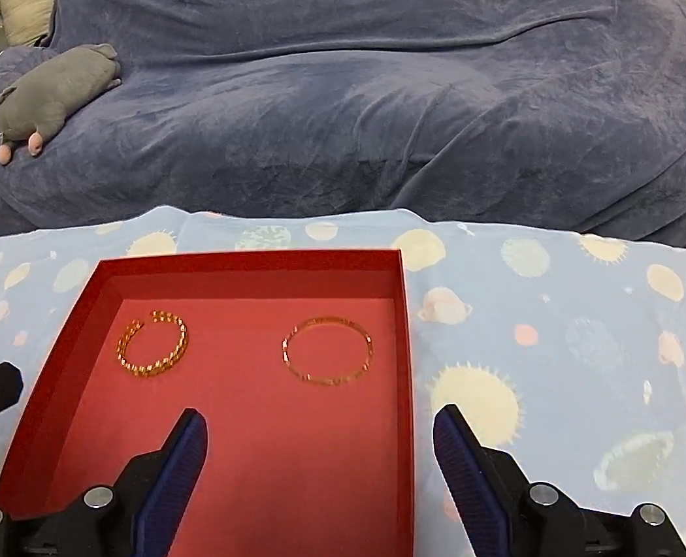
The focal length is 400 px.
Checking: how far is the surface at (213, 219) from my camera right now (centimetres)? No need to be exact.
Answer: Approx. 40 cm
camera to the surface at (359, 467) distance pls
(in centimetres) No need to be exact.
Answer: Approx. 22 cm
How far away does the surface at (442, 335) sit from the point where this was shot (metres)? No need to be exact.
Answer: Approx. 0.28 m
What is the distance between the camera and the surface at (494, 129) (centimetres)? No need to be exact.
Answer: Approx. 69 cm
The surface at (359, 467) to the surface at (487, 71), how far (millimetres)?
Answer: Approx. 937 mm
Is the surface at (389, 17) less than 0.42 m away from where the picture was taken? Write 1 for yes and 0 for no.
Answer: 0
